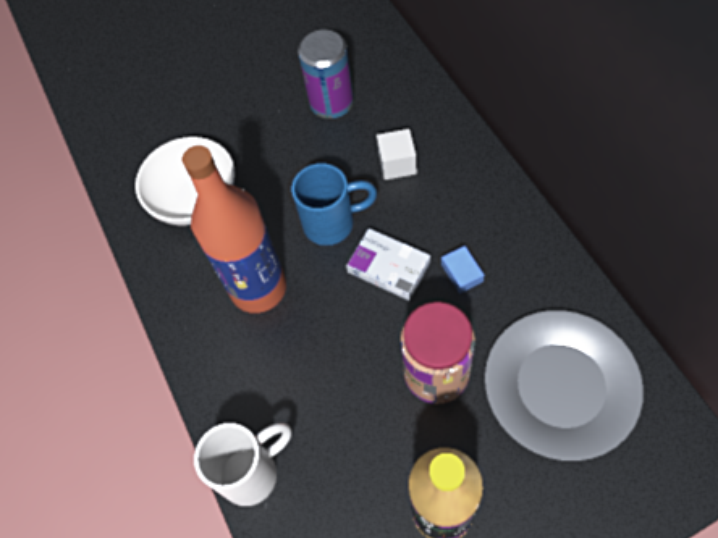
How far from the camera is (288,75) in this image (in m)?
1.155

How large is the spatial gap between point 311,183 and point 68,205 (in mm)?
1030

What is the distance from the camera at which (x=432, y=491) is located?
2.261 feet

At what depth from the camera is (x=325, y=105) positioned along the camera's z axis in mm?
1080

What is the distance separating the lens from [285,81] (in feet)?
3.772

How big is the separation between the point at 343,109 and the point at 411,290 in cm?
30.7

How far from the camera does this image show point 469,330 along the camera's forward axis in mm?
807

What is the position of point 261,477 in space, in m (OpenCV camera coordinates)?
(-0.105, 0.224, 0.823)

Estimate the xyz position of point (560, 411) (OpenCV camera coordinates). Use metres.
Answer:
(0.237, 0.167, 0.893)

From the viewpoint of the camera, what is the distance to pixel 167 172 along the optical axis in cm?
107.2

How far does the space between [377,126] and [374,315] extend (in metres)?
0.298

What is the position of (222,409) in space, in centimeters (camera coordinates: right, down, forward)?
(-16.7, 17.1, 93.2)

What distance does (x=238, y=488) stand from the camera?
2.605 ft

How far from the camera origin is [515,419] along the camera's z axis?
88.6 centimetres

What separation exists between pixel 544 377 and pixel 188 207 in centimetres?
53.1

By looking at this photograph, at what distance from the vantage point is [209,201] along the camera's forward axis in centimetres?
77.5

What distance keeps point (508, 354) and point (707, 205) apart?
367mm
